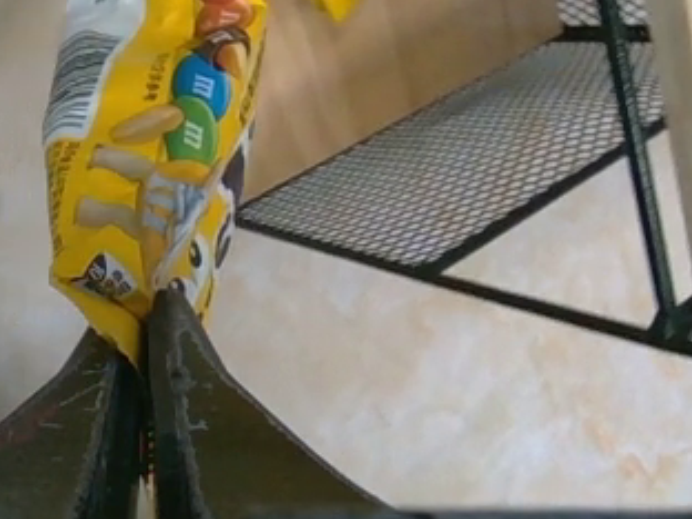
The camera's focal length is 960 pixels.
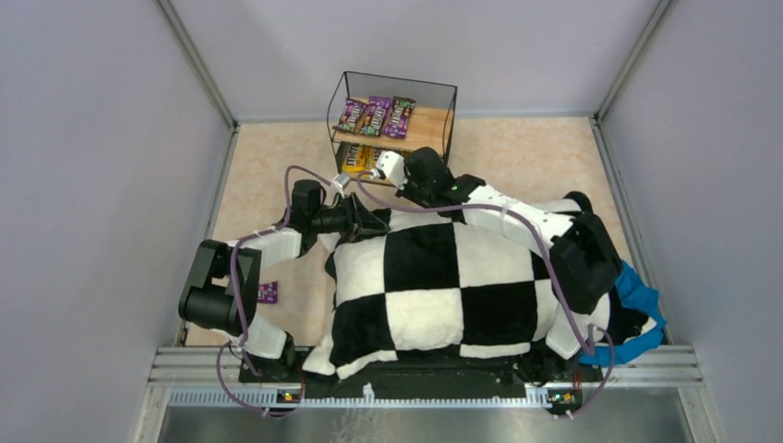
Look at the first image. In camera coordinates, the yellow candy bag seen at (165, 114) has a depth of 5.3in.
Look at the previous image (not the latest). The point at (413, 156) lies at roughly 11.8in from the camera.
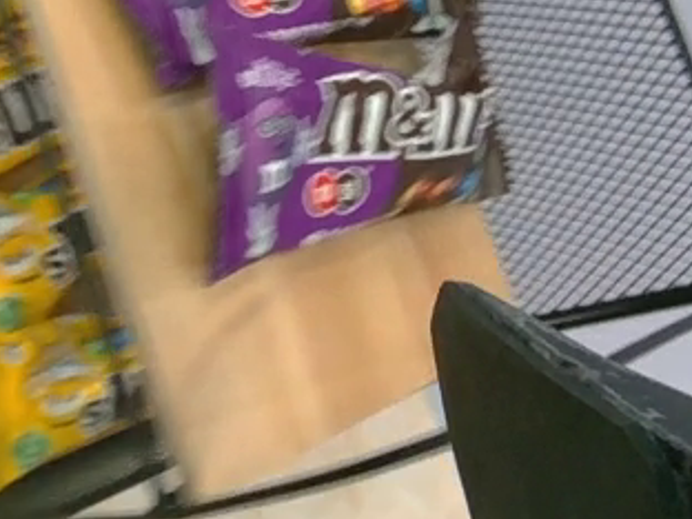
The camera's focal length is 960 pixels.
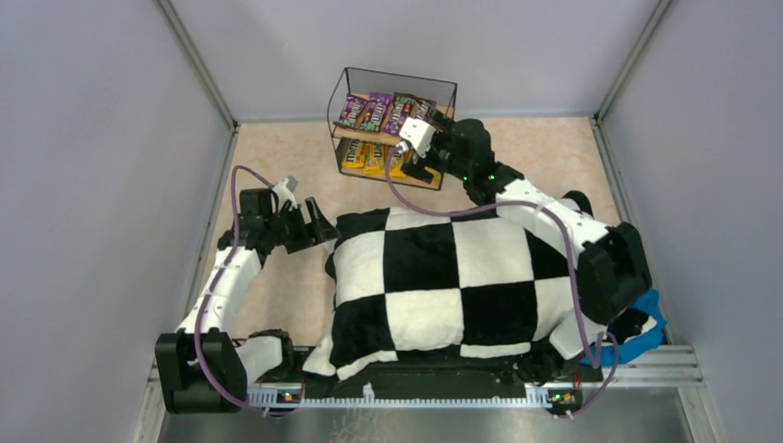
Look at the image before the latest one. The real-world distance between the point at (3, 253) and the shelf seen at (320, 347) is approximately 5.7in.
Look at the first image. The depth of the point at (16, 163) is 10.3in.
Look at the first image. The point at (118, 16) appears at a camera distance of 5.4in.
